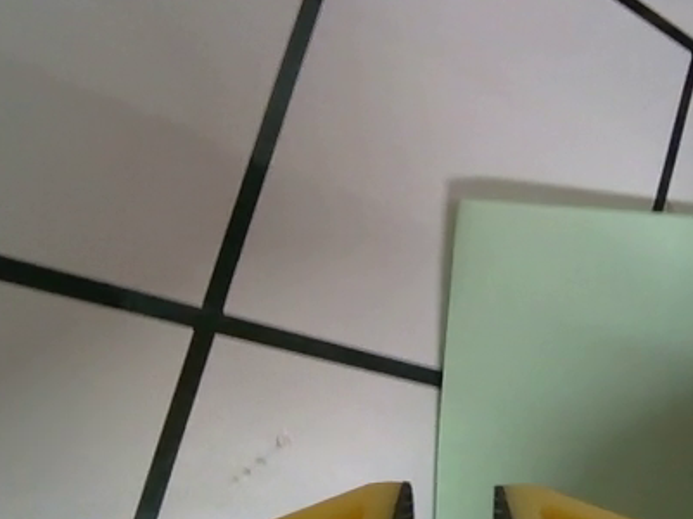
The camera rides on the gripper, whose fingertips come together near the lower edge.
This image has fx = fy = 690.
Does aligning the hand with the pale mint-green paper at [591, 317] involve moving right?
yep
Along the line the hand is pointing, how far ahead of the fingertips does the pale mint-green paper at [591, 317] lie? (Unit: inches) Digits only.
3.0
